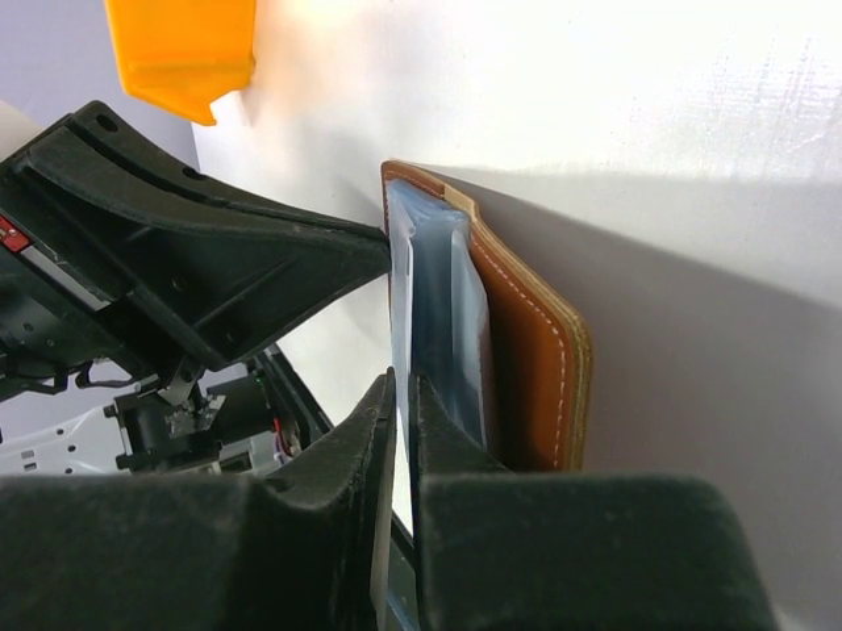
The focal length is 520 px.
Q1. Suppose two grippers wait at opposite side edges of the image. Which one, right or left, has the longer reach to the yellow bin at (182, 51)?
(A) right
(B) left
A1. A

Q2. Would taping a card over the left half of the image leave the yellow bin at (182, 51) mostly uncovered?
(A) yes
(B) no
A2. B

